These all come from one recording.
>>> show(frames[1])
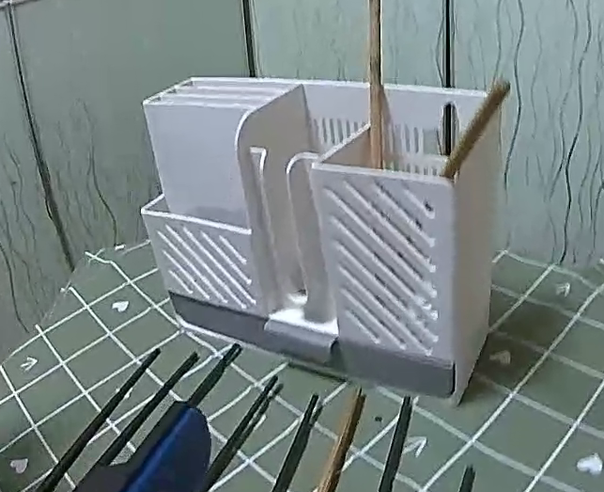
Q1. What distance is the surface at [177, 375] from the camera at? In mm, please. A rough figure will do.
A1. 414 mm

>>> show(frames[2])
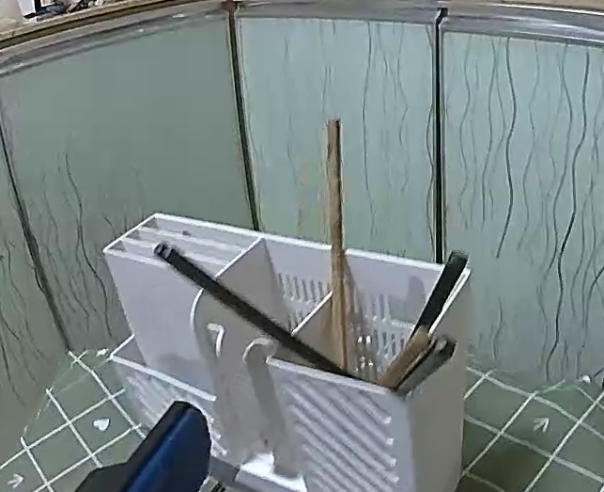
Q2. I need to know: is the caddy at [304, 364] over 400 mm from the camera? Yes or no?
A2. no

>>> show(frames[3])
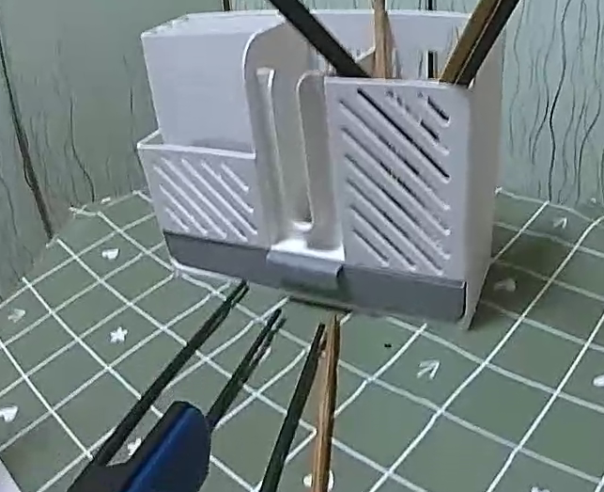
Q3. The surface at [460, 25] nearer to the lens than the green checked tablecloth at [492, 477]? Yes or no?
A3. no

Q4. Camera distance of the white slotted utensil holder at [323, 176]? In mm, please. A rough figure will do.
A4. 344 mm

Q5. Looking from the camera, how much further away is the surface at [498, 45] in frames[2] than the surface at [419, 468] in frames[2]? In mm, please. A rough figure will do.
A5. 324 mm

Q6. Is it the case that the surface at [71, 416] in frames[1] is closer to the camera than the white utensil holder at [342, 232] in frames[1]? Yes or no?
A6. no

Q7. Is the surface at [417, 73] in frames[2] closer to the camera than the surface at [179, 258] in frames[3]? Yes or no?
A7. no

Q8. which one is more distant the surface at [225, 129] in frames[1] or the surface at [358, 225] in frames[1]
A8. the surface at [225, 129] in frames[1]

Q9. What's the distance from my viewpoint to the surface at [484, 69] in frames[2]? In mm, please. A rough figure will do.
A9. 641 mm

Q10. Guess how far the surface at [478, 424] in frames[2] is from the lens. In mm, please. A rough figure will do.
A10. 435 mm

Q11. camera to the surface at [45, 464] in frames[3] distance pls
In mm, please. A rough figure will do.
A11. 305 mm

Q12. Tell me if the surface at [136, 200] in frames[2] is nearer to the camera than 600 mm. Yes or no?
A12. no

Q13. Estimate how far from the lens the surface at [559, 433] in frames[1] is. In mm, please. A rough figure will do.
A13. 319 mm

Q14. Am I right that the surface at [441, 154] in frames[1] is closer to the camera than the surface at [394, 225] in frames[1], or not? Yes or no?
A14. no

